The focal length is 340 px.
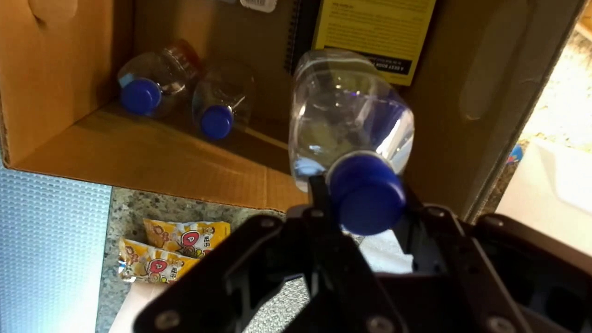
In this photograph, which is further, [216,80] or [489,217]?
[216,80]

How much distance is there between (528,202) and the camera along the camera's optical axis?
529mm

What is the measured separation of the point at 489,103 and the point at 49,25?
37.5cm

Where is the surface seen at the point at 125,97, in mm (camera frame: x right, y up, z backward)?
(-154, 62, -308)

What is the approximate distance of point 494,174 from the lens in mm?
301

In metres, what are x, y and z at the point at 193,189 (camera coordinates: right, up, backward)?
(-0.086, -0.019, -0.286)

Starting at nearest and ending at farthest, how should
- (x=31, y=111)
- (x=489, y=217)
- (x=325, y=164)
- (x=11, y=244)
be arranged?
(x=489, y=217) → (x=325, y=164) → (x=31, y=111) → (x=11, y=244)

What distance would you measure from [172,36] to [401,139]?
0.382 metres

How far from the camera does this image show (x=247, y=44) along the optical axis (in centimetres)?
46.5

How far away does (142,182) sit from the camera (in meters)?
0.275

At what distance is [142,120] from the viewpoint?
0.385m

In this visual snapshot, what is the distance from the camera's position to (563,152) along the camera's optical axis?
50.5 centimetres

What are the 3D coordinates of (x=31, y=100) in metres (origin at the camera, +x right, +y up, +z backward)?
(-0.196, 0.049, -0.253)

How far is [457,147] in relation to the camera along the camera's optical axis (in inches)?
13.99

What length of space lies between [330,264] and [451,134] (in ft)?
1.070

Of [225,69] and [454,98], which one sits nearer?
[454,98]

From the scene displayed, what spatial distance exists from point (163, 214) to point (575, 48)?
2.105 feet

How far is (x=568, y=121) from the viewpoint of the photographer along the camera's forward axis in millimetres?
558

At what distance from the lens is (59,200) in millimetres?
1479

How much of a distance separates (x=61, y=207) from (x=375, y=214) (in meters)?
1.723

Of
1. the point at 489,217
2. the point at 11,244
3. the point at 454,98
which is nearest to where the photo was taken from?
the point at 489,217

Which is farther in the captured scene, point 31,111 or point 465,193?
point 465,193

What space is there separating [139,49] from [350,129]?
388mm
